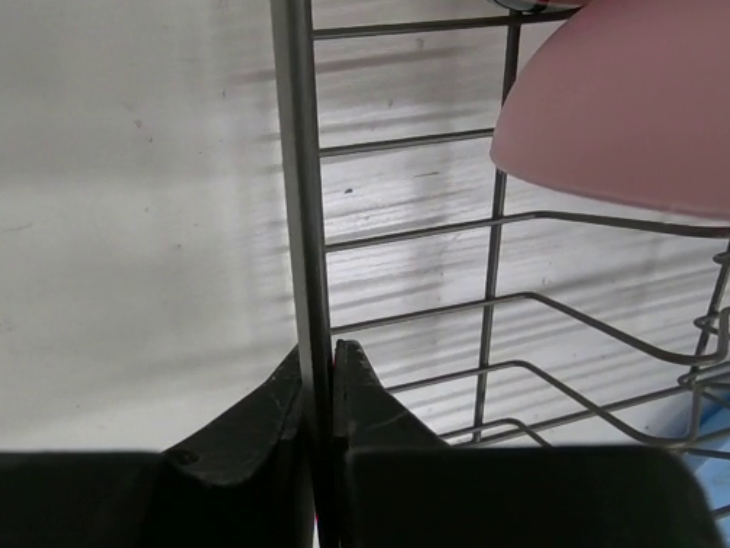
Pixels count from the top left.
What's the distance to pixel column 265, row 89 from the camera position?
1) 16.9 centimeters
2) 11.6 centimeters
1) 16.9 centimeters
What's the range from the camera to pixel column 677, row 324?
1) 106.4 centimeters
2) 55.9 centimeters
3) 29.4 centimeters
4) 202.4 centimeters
3) 29.4 centimeters
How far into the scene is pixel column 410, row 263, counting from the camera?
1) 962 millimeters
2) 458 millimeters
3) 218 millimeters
3) 218 millimeters
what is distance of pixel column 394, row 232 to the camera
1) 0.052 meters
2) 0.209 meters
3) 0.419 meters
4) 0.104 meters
2) 0.209 meters
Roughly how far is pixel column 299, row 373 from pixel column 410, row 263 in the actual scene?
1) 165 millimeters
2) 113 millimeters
2) 113 millimeters
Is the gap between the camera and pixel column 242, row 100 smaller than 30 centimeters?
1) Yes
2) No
1) Yes
